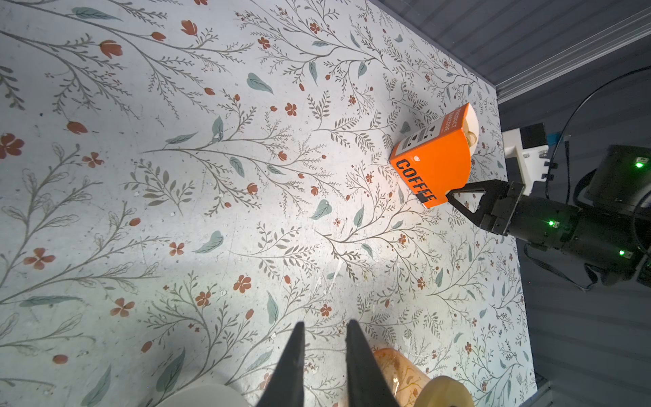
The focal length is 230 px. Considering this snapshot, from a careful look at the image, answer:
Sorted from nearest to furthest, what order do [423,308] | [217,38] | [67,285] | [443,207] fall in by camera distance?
[67,285], [217,38], [423,308], [443,207]

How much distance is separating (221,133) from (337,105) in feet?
0.551

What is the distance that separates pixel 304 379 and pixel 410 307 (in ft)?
0.608

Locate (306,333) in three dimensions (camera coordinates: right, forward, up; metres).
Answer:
(-0.022, 0.260, -0.138)

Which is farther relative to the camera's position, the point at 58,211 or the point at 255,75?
the point at 255,75

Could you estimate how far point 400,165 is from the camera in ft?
1.183

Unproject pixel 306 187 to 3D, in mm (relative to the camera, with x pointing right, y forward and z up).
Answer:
(-24, 287, 20)

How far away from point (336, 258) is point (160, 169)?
0.209m

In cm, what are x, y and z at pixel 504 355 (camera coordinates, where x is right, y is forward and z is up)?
(36.7, 46.8, -29.0)

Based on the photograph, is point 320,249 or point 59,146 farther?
point 320,249

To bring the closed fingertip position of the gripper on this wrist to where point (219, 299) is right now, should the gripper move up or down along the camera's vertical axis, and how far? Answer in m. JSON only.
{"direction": "down", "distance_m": 0.035}

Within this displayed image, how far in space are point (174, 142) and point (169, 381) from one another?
197 millimetres

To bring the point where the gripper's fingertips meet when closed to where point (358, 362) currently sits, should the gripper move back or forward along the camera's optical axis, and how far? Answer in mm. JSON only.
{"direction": "back", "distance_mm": 23}

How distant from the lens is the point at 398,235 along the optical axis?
0.359m

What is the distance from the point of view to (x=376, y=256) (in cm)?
32.9

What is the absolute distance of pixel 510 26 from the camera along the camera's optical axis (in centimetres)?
49.6

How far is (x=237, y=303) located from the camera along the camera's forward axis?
0.228 m

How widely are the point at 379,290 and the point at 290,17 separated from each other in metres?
0.372

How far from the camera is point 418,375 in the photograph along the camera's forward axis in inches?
10.30

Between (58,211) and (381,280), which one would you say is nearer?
(58,211)

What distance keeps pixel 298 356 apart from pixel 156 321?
18.6 cm

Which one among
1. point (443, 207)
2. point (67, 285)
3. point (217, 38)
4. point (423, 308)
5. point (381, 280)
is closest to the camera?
point (67, 285)

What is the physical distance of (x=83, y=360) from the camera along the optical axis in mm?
169

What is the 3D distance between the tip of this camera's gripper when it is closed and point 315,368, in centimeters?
20.8

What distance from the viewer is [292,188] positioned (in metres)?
0.276

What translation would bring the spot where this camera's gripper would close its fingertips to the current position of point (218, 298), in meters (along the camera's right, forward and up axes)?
(-0.102, 0.126, -0.035)

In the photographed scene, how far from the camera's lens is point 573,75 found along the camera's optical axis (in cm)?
56.0
